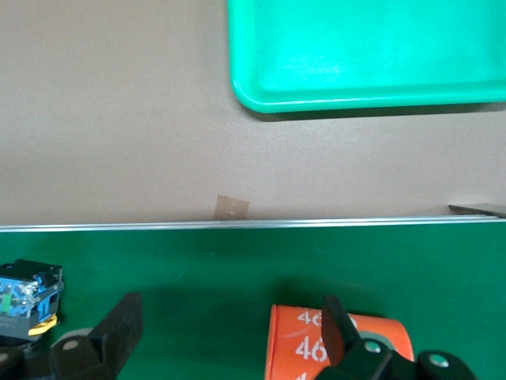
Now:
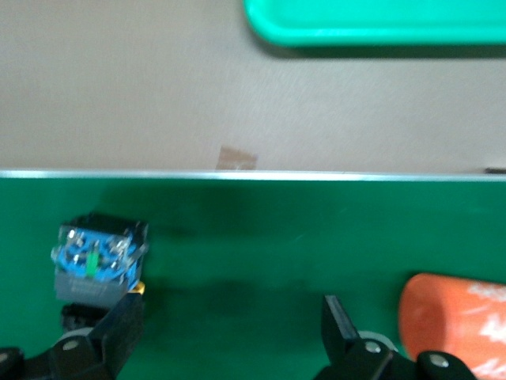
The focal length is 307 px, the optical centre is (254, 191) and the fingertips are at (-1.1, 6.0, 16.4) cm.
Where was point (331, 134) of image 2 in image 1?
[311, 181]
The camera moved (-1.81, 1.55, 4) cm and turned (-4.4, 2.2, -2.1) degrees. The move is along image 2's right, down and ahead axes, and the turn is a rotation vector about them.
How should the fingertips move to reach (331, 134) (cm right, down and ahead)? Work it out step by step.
Match in image 1: (311, 181)
Lens distortion: small
With the camera's turn undone = (311, 181) rotated by (4.4, -2.2, 2.1) degrees = (300, 159)
Shift in x = 300 − 331 = -31 px
Pixels from centre = 300 − 254 = 46 px
Depth = (focal length × move right − pixels from centre × move ahead) ÷ shift = (307 × (-1.81) − 46 × 4) ÷ (-31) = (-555.67 − 184) ÷ (-31) = -739.67 ÷ (-31) = 23.9 cm
Right of the camera = (x − centre x) × depth ÷ focal length = (331 − 254) × 23.9 ÷ 307 = 6.0 cm
Down from the camera = (y − centre y) × depth ÷ focal length = (134 − 191) × 23.9 ÷ 307 = -4.4 cm
Offset = (right, down, depth) − fingertips = (6.0, -4.4, 23.9) − (-1.1, 6.0, 16.4) = (7.1, -10.4, 7.5) cm
Would closing now pinch that exact spot? no
